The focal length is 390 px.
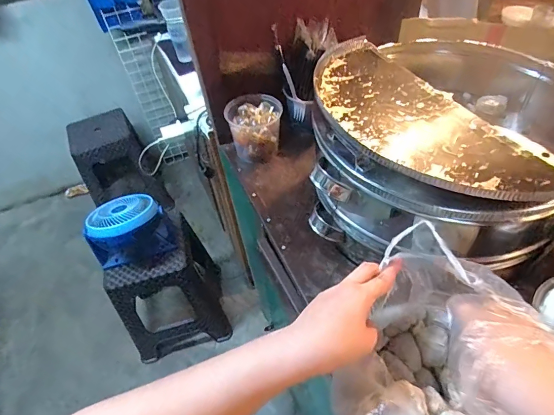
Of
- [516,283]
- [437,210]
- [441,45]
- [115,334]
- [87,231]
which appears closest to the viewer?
[437,210]

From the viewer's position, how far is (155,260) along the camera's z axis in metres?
1.269

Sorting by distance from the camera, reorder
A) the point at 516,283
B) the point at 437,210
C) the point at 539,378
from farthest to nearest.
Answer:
the point at 516,283 → the point at 437,210 → the point at 539,378

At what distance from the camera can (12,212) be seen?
2.290 metres

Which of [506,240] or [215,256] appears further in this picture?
[215,256]

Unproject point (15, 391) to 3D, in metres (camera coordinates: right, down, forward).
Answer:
(-1.054, 0.742, 1.557)

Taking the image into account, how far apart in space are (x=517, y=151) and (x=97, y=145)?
1.742 m

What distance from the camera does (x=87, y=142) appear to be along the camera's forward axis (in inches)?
70.24

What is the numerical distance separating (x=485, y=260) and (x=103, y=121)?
67.29 inches

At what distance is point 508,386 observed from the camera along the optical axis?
12.57 inches

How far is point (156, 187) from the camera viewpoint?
2.250 metres

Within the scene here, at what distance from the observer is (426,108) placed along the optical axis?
547 mm

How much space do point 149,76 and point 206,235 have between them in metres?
0.854

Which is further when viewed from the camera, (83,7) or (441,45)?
(83,7)

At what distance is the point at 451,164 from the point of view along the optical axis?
463mm

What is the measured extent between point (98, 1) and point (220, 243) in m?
1.190

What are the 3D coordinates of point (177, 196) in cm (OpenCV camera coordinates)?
(-58.0, -6.6, 225.2)

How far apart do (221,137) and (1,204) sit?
2.222 m

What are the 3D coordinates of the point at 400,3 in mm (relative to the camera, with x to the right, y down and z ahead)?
(263, -435, 822)

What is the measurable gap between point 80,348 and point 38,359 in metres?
0.160

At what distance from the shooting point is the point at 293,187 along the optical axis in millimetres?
789

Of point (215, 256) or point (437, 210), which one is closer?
point (437, 210)

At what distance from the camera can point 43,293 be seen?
1.640 metres
